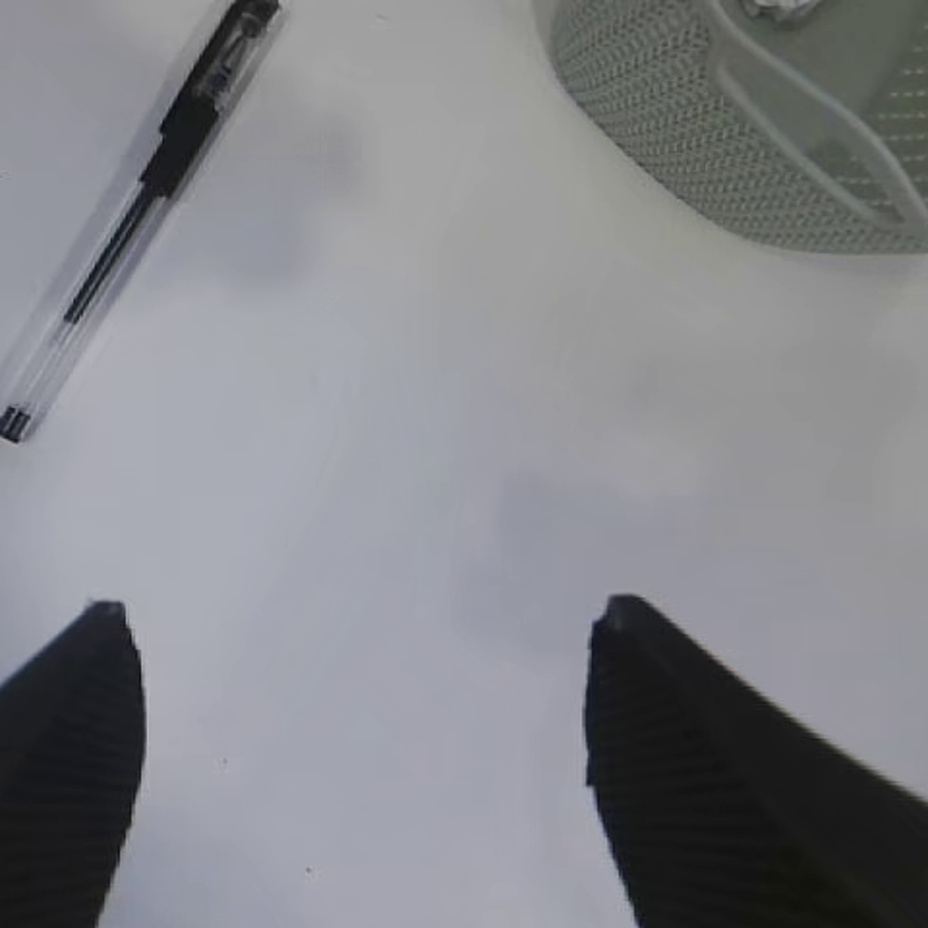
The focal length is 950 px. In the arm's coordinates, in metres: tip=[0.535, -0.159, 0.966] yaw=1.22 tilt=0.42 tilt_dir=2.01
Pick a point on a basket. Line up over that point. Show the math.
Basket: at (753, 134)
Going straight down, the gripper lands at: (176, 437)
Offset right in the image ≈ 0.151 m
Offset up in the image ≈ 0.087 m
Image right, in the arm's axes = (cos(yaw), sin(yaw)) = (cos(1.22), sin(1.22)) = (0.344, 0.939)
Image up, in the arm's axes = (-sin(yaw), cos(yaw)) = (-0.939, 0.344)
Move = offset right × image right + offset up × image up = 0.151 × (0.344, 0.939) + 0.087 × (-0.939, 0.344) = (-0.030, 0.172) m
New position = tip + move = (0.535, -0.159) + (-0.030, 0.172) = (0.505, 0.013) m
Distance to move = √((-0.030)² + 0.172²) = 0.175 m
Lined up already (within 0.02 m)? 0.175 ≥ 0.02, so no
